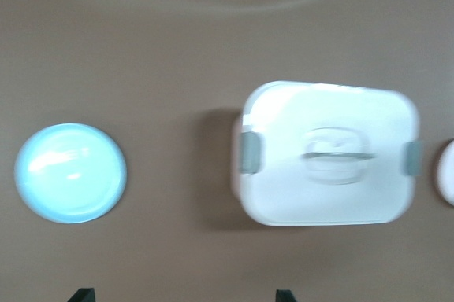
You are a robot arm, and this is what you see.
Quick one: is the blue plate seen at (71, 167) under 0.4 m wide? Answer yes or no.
Yes

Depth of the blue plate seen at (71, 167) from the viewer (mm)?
572

